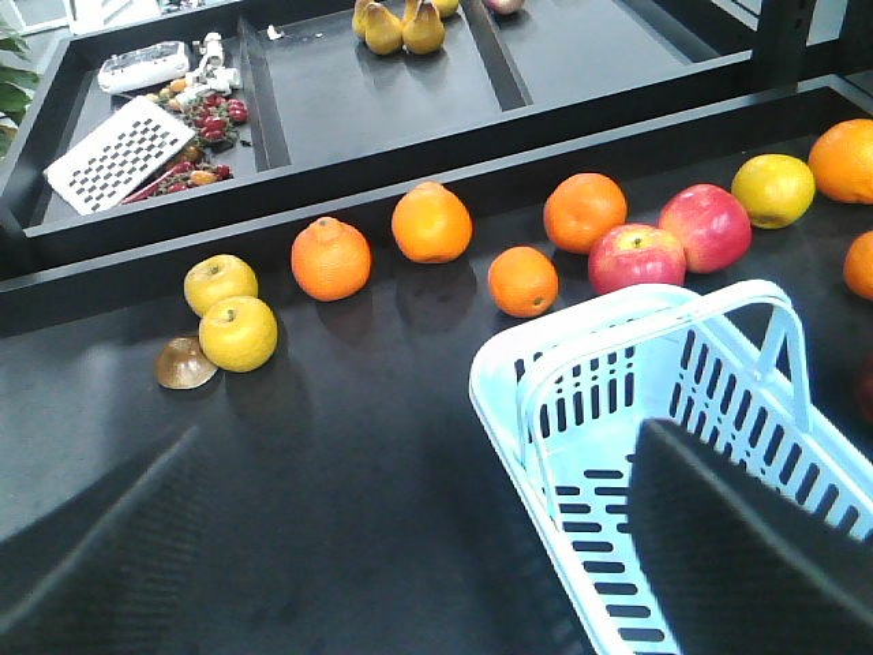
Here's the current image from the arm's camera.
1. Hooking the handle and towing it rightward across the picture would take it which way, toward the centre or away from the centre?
Away from the centre.
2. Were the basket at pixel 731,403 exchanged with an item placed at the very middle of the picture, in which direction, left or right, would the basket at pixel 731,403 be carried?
Left.
